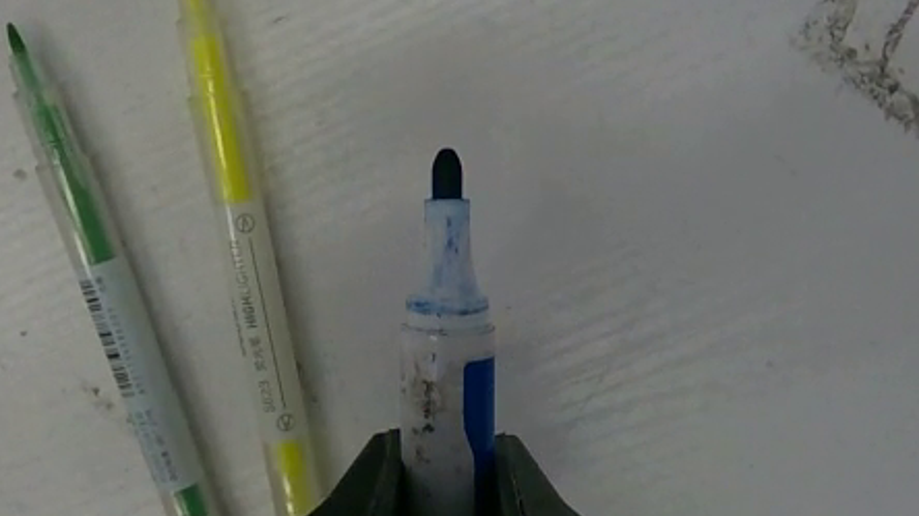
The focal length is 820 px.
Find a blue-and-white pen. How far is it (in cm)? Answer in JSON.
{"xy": [446, 330], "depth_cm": 11.7}
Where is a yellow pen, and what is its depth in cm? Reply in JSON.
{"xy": [216, 102], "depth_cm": 15.1}
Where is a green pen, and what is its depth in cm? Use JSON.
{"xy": [110, 289], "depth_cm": 15.8}
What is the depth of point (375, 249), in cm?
16.2
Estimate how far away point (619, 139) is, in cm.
15.9
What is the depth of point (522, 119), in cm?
15.8
